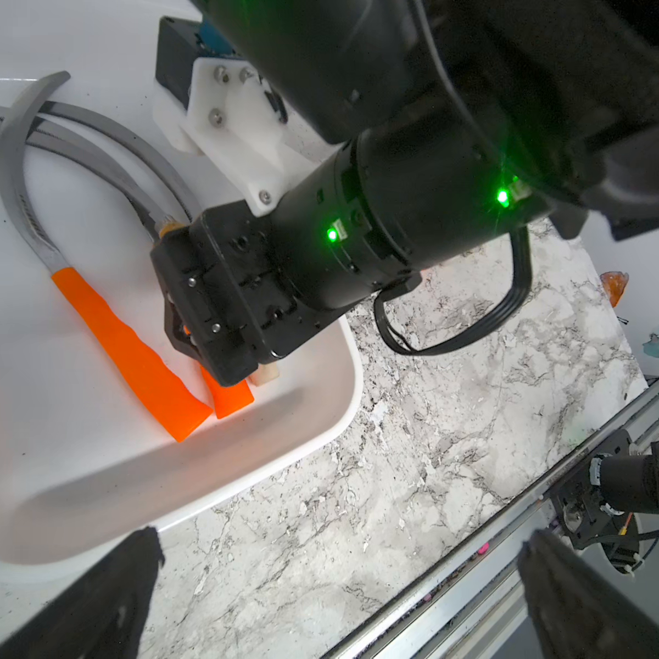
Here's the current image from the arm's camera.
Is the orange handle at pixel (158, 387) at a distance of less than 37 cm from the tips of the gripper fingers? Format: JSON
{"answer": true}

